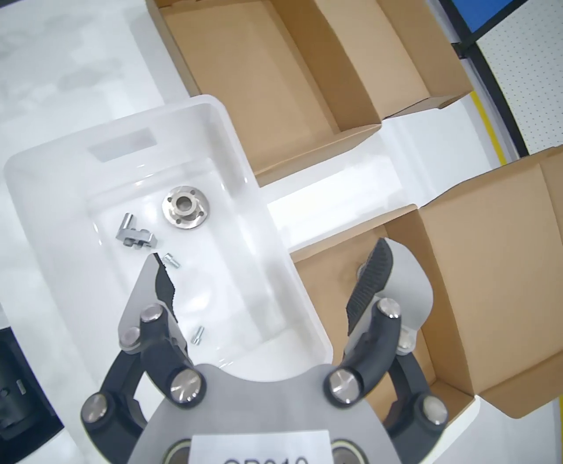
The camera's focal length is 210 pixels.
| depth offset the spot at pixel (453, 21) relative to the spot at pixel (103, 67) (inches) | 37.2 |
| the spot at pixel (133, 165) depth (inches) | 10.3 |
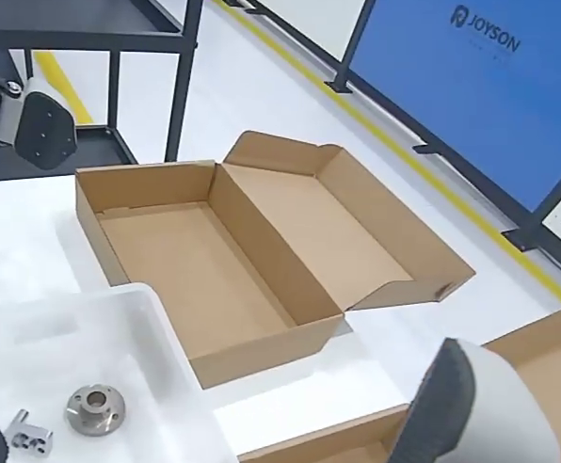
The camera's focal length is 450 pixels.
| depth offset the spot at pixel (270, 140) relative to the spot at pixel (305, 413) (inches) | 10.0 |
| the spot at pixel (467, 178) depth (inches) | 86.6 |
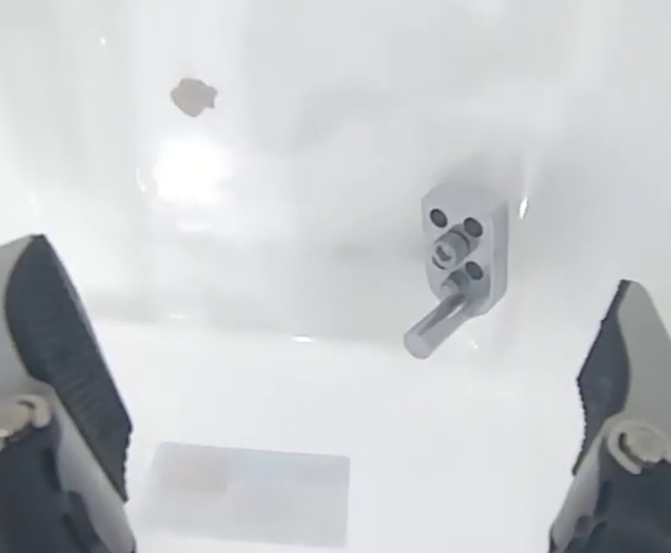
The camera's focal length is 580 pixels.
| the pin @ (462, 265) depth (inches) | 7.5 |
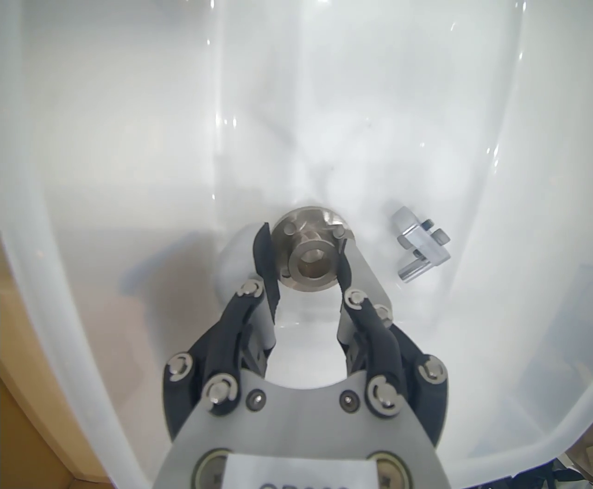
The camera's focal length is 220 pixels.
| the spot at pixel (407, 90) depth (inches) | 4.7 |
